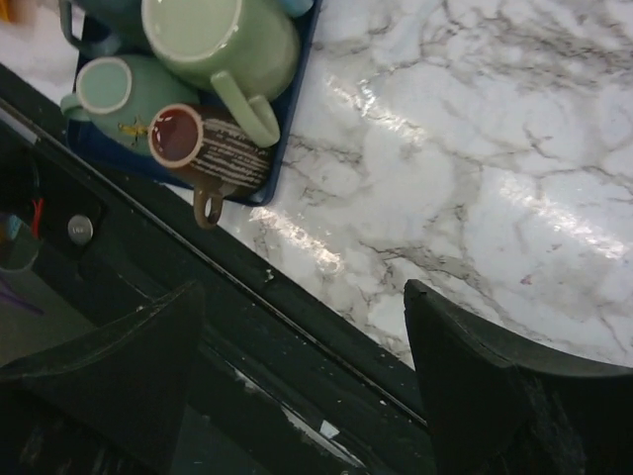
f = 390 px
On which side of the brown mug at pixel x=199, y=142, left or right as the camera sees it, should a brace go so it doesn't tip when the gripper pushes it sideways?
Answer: Left.
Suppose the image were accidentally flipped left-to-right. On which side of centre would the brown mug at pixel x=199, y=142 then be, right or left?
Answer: Right.
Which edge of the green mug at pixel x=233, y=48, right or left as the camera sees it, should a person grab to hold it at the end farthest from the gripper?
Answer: Left.
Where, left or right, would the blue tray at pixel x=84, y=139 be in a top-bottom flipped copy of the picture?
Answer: Left.
